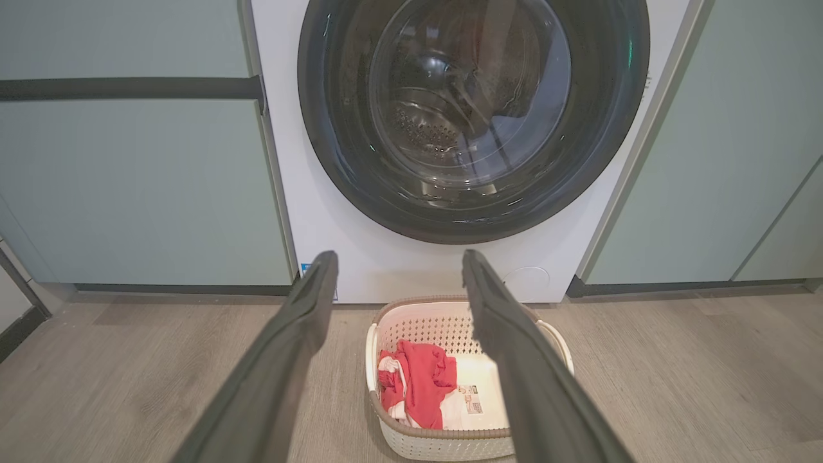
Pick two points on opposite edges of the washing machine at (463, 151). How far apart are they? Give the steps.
Physical size ≈ 59.1 cm
Edge pixels: (276, 151), (629, 151)
Size in the image = 629 − 276 = 353 px
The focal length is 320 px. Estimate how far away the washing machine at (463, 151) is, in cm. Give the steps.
Distance = focal length × physical size ÷ size in the image = 320 × 59.1 ÷ 353 = 53.6 cm
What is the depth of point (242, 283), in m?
0.678
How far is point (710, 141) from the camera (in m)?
0.538
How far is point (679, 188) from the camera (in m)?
0.589
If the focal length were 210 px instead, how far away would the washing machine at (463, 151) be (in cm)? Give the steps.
Distance = focal length × physical size ÷ size in the image = 210 × 59.1 ÷ 353 = 35.2 cm
